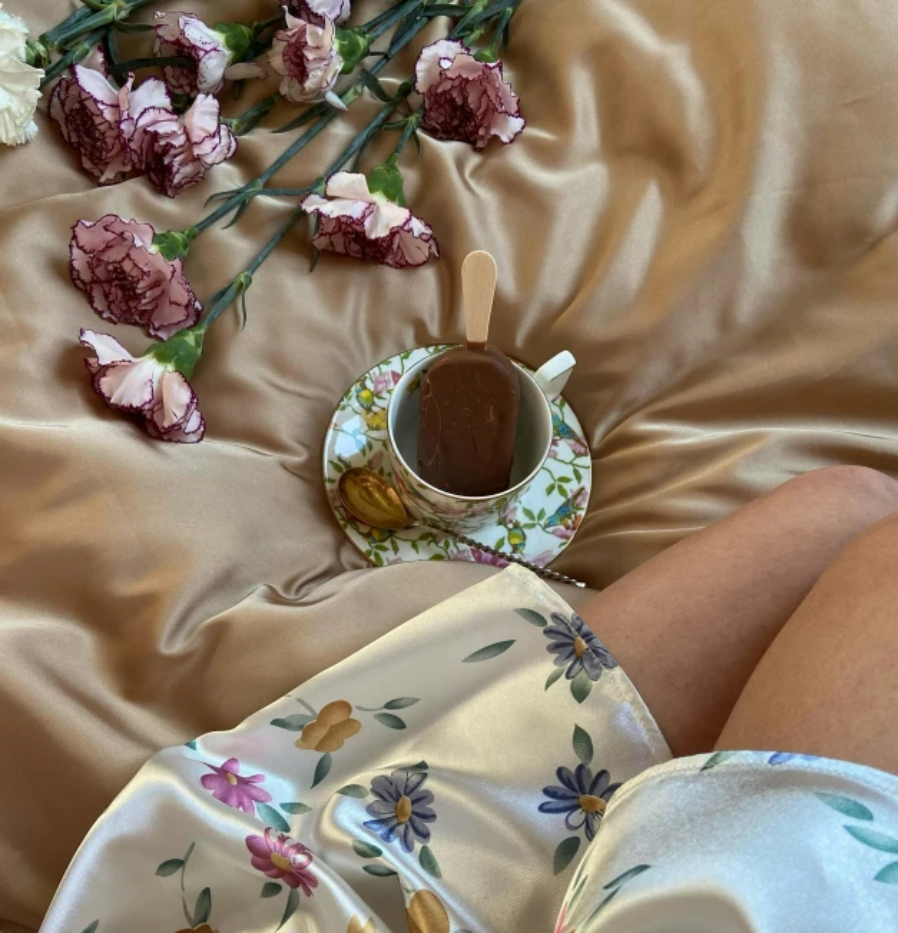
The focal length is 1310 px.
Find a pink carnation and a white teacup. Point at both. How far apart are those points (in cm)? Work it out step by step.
Pink carnation: pixel (368, 225), depth ≈ 69.8 cm
White teacup: pixel (523, 447), depth ≈ 69.4 cm
Difference across the image ≈ 14.4 cm
Depth difference = 69.8 - 69.4 = 0.4 cm
Total distance = √(difference across the image² + depth difference²) = √(14.4² + 0.4²) = 14.4 cm
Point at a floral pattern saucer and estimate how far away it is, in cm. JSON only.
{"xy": [519, 520], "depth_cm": 69.2}
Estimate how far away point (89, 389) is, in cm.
65.9
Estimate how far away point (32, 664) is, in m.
0.588
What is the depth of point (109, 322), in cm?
67.8
